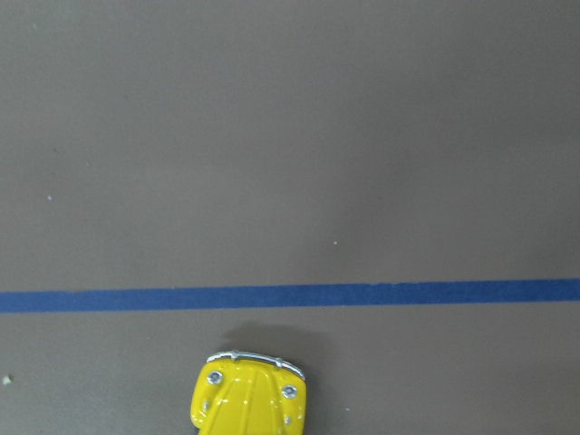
**Can you tell how far the spot at pixel [207, 352] is from the camera? Write numbers in words.**
Nineteen centimetres.

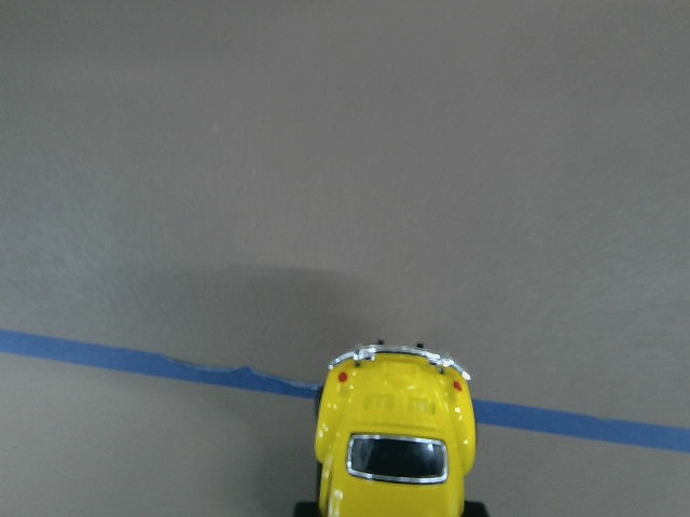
**Can you tell how far the spot at pixel [113, 417] is from the camera? Write numbers in words.**
Twenty-two centimetres.

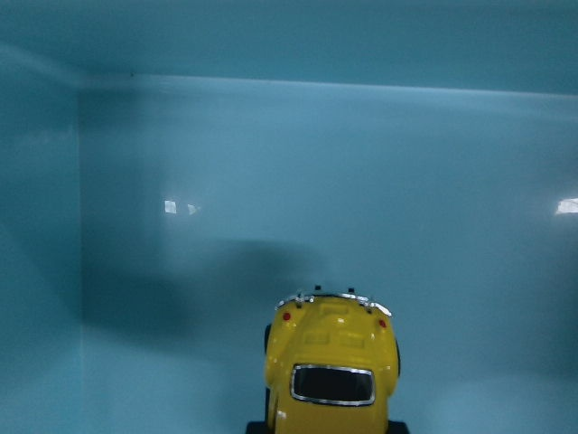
**Can you tell how far the spot at pixel [181, 295] is from the camera? Write numbers in words.**
Twenty-two centimetres.

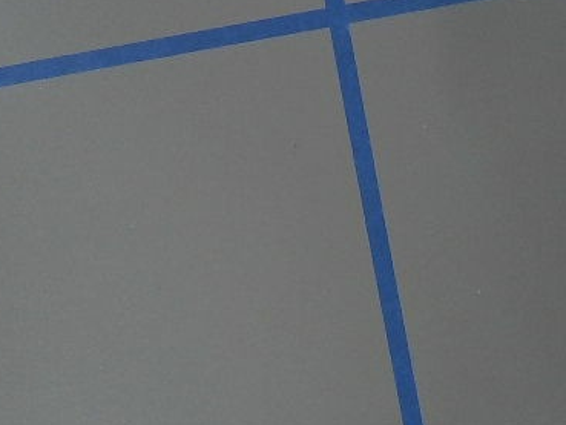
**Can you tell how far the spot at pixel [197, 92] is from the camera? Write numbers in words.**
Thirty-six centimetres.

